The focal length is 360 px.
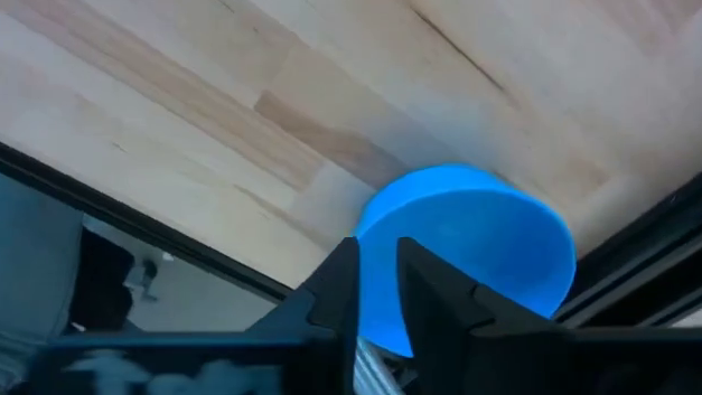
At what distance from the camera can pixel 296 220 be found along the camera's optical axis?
0.723 feet

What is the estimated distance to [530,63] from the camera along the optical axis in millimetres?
168

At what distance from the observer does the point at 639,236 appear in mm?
214

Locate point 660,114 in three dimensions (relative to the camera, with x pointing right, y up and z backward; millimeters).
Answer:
(154, 41, -179)

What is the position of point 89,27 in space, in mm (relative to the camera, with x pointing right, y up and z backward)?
(-121, 78, -166)

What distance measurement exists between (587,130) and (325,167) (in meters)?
0.14

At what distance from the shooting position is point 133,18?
0.16 metres

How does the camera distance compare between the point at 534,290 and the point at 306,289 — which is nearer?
the point at 306,289

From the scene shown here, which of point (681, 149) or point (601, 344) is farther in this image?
point (681, 149)

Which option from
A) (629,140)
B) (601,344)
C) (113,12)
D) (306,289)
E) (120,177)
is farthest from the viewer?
(120,177)

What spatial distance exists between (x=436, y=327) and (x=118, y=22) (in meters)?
0.19

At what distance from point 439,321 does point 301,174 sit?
0.471 feet

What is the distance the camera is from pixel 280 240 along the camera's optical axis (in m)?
0.23

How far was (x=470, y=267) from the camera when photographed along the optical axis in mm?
221

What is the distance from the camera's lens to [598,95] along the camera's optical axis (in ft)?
0.57

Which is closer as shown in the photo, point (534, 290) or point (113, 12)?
point (113, 12)

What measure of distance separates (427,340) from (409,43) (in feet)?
0.44

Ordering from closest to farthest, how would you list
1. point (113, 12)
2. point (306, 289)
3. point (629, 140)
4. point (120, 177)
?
point (306, 289)
point (113, 12)
point (629, 140)
point (120, 177)

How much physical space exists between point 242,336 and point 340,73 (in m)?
0.16

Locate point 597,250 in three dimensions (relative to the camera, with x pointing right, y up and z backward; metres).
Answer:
(0.153, -0.033, -0.224)

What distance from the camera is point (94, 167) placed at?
8.08 inches

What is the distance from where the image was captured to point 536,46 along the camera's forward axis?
164 millimetres

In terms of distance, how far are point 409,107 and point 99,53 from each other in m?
0.15
